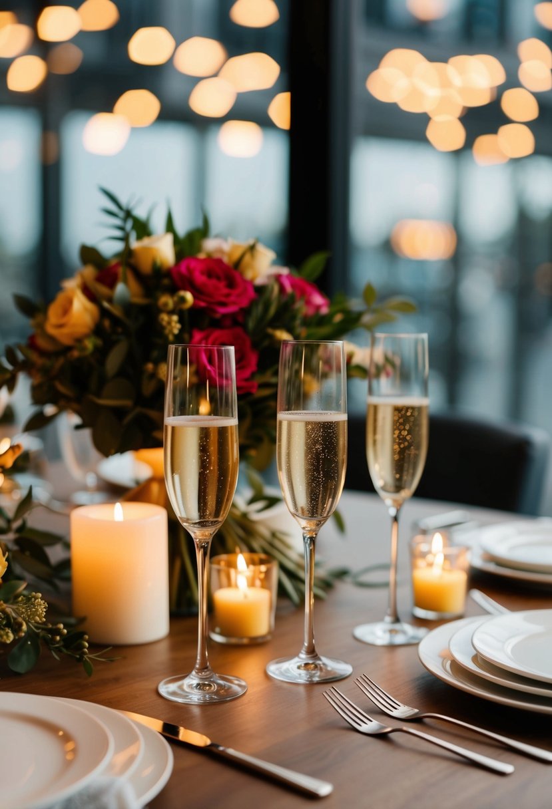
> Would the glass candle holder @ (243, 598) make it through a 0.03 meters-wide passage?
Nope
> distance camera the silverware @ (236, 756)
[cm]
83 centimeters
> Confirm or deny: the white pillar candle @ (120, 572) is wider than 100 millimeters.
Nope
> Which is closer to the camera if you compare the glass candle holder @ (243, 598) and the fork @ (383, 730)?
The fork
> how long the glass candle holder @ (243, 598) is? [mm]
69 millimeters
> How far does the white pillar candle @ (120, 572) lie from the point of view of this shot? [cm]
106 centimeters
